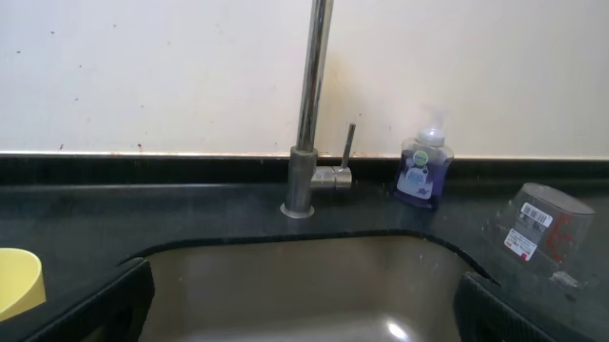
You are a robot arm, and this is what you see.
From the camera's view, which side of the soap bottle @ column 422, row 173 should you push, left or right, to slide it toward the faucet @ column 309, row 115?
Right.
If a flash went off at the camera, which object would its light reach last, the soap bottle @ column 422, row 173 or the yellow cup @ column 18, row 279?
The soap bottle.
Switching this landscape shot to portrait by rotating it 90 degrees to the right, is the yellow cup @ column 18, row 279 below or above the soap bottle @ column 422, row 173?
Above.
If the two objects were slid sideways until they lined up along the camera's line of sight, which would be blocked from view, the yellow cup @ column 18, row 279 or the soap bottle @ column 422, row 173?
The soap bottle.
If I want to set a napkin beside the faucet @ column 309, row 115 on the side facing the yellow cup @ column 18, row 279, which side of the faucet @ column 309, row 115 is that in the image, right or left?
Left.
